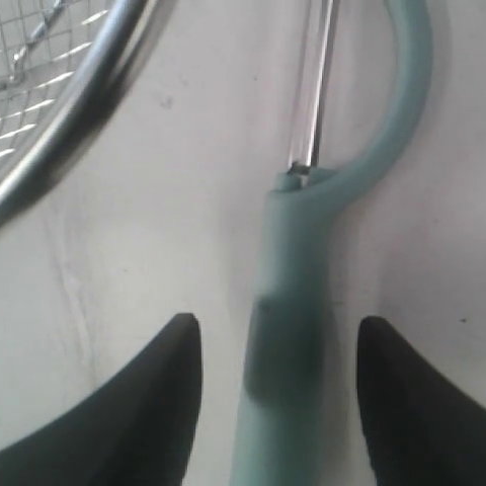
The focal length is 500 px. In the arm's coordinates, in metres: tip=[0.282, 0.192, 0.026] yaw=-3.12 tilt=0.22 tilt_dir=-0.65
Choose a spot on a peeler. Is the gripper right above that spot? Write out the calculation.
Peeler: at (288, 295)
Where the gripper would land: (284, 361)
Gap right in the picture ≈ 0.000 m
Gap up in the picture ≈ 0.015 m
Picture right, in the arm's axes = (cos(yaw), sin(yaw)) = (cos(-3.12), sin(-3.12)) = (-1.000, -0.022)
Picture up, in the arm's axes = (-sin(yaw), cos(yaw)) = (0.022, -1.000)
Move = gap right × picture right + gap up × picture up = 0.000 × (-1.000, -0.022) + 0.015 × (0.022, -1.000) = (0.000, -0.015) m
Goal = tip + move = (0.282, 0.192) + (0.000, -0.015) = (0.282, 0.177) m
Distance to move = √(0.000² + (-0.015)²) = 0.015 m
Lined up (within 0.02 m)? 0.015 < 0.02, so yes
